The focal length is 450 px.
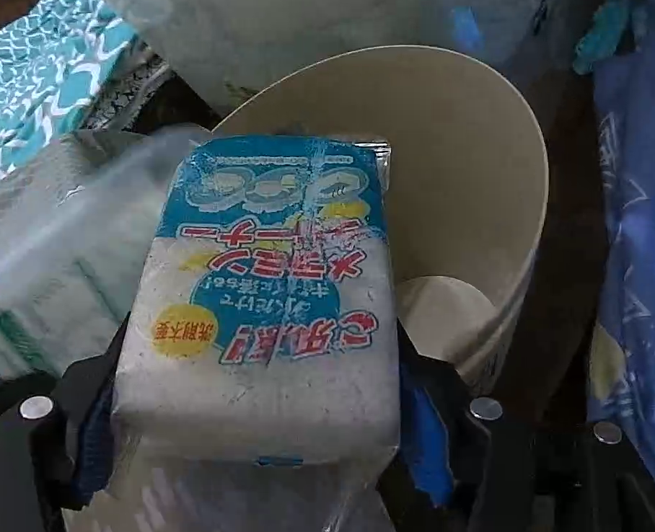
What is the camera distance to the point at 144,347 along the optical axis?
0.092m

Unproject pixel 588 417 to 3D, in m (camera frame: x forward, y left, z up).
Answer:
(0.282, -0.202, -0.118)

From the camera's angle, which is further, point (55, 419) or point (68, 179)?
point (68, 179)

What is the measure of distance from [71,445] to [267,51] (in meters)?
0.307

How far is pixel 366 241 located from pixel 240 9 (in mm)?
242

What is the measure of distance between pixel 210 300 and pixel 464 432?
0.208 feet

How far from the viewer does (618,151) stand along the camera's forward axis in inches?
13.16

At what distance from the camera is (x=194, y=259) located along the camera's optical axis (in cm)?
10.8

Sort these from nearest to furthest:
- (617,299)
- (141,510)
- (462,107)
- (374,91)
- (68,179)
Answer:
1. (141,510)
2. (462,107)
3. (374,91)
4. (617,299)
5. (68,179)

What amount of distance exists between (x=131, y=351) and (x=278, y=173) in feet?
0.219

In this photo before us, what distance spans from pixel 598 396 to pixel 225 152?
0.312 m

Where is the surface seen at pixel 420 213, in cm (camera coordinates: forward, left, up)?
(28.9, -6.2, 3.3)

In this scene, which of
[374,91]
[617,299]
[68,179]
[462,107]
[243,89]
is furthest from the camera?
[243,89]

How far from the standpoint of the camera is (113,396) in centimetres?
8.6

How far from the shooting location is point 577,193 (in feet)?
1.176

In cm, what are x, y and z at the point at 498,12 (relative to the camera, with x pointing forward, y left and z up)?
(24.0, -11.8, 15.8)

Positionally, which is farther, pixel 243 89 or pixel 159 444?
pixel 243 89

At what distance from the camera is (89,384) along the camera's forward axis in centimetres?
8.4

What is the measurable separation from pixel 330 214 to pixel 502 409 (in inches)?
2.62

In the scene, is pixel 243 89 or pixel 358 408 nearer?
pixel 358 408

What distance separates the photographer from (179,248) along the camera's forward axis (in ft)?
0.360

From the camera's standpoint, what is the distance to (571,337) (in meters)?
0.306

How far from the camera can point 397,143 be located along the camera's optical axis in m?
0.274
